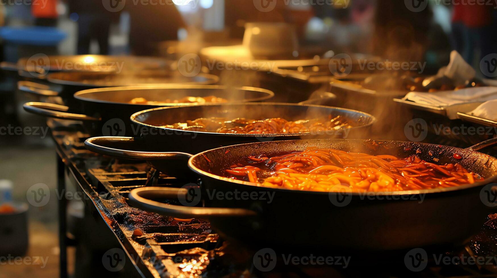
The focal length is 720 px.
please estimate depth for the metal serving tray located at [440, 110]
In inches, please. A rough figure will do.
51 in.
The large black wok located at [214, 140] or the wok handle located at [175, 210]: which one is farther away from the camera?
The large black wok.
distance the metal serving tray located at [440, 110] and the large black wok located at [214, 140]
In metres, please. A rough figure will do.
0.44 m.
